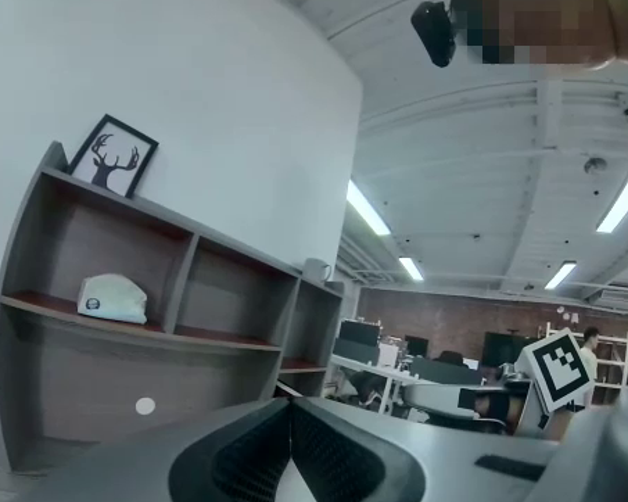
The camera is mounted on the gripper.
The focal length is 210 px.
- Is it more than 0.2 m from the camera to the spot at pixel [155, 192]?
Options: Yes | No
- Yes
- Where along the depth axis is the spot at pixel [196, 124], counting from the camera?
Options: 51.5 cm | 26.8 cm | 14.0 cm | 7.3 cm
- 51.5 cm
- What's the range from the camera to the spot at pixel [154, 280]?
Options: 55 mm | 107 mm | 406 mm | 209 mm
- 406 mm
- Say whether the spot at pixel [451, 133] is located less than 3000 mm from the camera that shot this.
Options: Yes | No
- Yes
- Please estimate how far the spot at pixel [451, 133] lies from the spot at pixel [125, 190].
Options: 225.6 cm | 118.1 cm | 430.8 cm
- 225.6 cm
